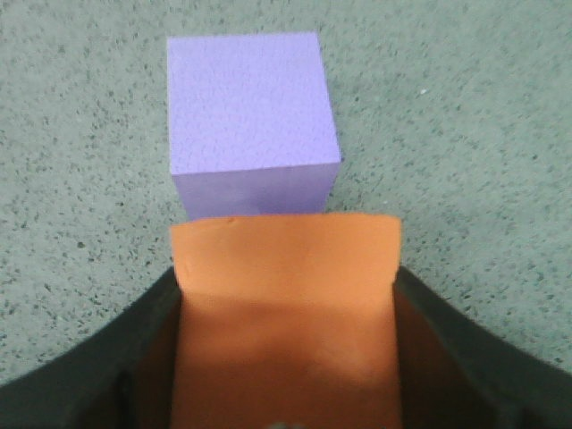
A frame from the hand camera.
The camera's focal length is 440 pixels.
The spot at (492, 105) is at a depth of 242 mm.
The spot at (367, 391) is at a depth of 99 mm.
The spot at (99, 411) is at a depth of 65 mm.
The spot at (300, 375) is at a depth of 99 mm.
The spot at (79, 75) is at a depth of 234 mm.
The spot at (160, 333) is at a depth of 89 mm.
